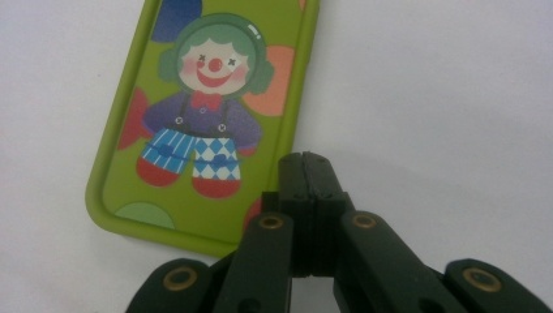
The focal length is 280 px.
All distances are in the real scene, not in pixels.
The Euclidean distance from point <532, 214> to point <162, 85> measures 6 inches.
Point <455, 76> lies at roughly 5 inches from the camera.
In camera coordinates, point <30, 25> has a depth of 6 inches.
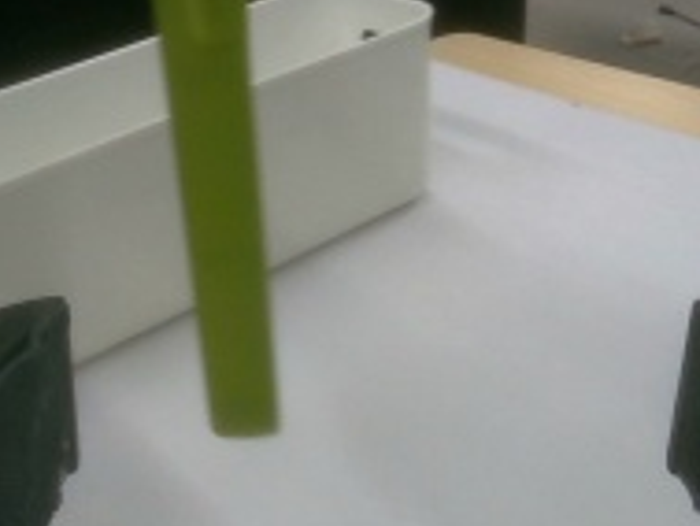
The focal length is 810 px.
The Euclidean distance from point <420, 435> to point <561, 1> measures 104 inches.
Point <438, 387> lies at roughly 12 inches from the camera.
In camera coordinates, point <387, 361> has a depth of 13 inches.
